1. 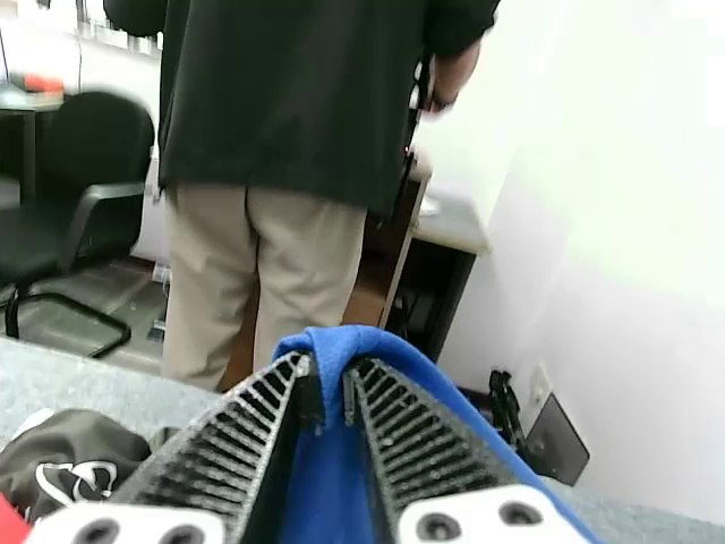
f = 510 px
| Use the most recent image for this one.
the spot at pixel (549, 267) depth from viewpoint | 56.6 in |
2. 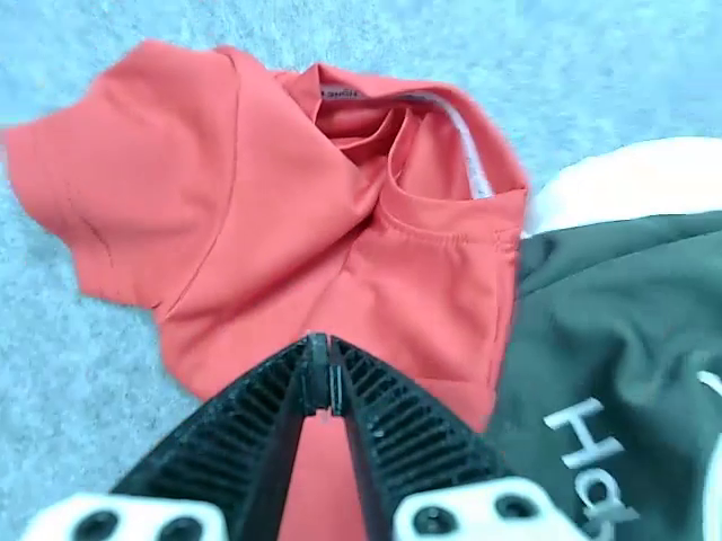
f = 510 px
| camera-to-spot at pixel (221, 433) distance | 3.6 in |
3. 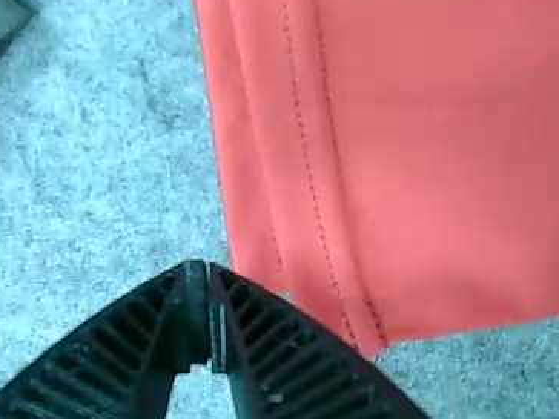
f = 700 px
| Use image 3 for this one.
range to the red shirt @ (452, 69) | 6.4 in |
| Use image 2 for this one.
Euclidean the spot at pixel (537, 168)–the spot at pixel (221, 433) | 7.5 in |
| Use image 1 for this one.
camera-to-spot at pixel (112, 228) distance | 56.8 in |
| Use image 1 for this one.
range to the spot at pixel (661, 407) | 37.5 in |
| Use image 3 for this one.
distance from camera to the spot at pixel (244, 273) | 6.9 in |
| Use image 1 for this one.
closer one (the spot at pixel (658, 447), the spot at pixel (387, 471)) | The spot at pixel (387, 471) |
